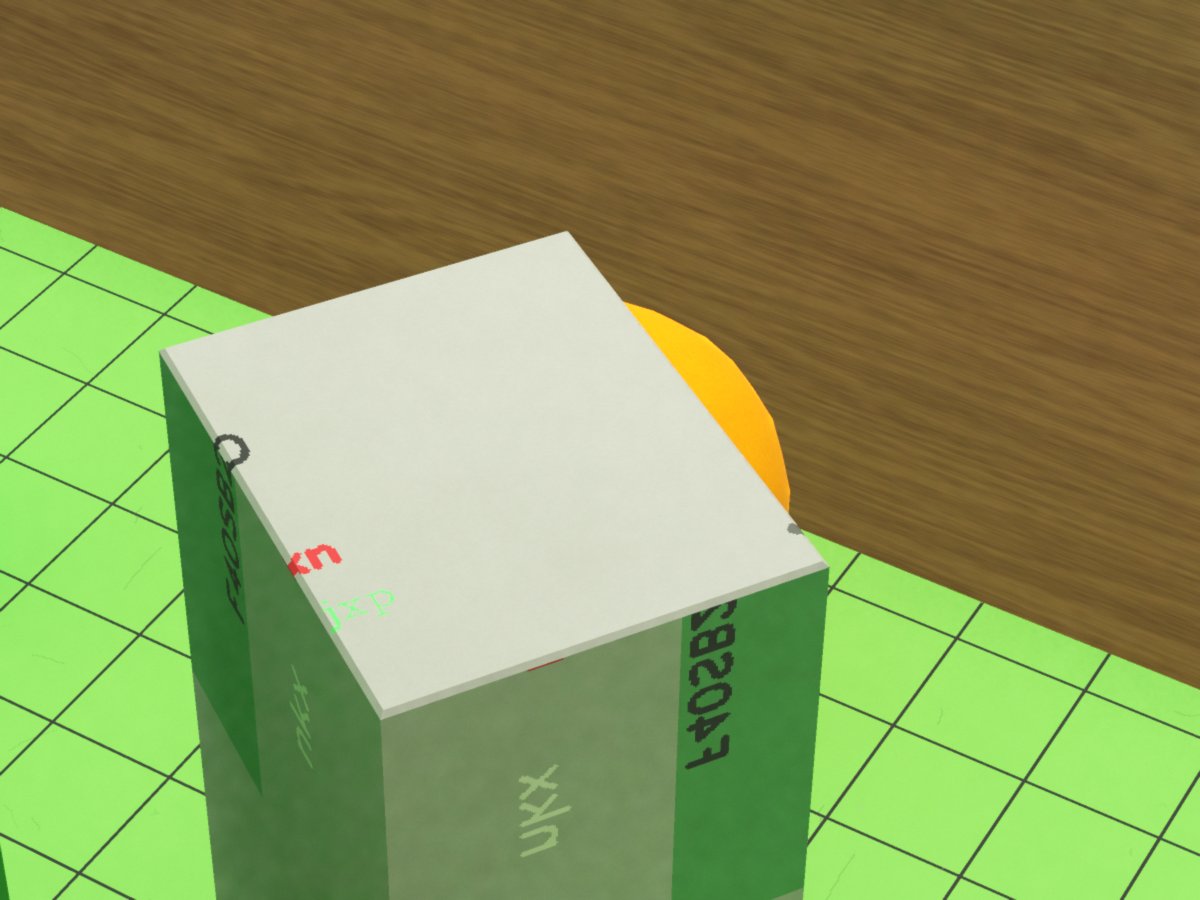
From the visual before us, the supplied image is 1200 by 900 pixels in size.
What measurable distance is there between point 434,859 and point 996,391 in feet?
1.202

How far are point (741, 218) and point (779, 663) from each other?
35.3 cm

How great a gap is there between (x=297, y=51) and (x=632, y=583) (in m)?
0.430

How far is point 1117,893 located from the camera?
58.4 cm

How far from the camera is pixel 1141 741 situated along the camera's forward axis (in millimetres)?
612

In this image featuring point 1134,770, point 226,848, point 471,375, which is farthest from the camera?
point 1134,770

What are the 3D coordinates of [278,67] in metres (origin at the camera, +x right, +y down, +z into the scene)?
(-0.085, -0.101, 0.855)

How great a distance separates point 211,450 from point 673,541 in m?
0.070

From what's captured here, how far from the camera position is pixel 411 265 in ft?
2.865

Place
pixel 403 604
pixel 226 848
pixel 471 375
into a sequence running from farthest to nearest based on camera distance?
pixel 226 848, pixel 471 375, pixel 403 604

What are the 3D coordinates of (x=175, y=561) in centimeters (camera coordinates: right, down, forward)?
(-8.5, 2.2, 64.6)

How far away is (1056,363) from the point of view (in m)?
0.772

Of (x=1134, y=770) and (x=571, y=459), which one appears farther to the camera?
(x=1134, y=770)

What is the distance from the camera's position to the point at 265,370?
0.478 m

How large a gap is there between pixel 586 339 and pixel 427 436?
32 mm

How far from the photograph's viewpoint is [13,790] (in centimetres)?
60.0

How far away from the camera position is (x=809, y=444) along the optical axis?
0.833 metres

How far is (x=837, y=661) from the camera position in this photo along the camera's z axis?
62.7 centimetres

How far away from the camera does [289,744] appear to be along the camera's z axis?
47.9cm

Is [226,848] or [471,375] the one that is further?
[226,848]

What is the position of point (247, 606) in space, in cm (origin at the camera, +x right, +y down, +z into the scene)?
(-5.2, 2.3, 47.7)
